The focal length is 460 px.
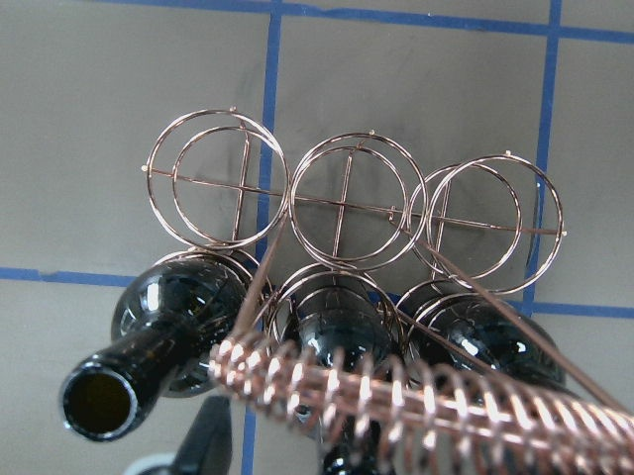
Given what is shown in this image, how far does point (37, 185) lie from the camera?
387mm

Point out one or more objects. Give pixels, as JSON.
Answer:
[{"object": "copper wire basket", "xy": [346, 197]}]

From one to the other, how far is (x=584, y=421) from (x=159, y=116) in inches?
14.89

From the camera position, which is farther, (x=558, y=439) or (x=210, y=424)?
(x=210, y=424)

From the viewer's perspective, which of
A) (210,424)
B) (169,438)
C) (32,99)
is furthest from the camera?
(169,438)

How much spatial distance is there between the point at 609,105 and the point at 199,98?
1.149ft

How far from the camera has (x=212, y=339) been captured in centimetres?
22.0

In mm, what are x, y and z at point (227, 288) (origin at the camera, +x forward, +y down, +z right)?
(242, 28, -50)

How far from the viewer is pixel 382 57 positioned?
38.5cm

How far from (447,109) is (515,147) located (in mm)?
68

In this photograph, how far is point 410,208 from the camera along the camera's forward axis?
34.4cm

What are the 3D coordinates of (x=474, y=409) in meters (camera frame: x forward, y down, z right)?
(0.078, 0.030, 0.026)

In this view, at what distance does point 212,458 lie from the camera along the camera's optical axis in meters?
0.123

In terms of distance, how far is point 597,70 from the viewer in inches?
15.33

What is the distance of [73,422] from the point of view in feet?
0.475

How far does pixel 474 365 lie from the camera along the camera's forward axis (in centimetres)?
23.4

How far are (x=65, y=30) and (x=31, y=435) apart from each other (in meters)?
0.354

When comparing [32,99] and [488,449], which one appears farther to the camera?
[32,99]
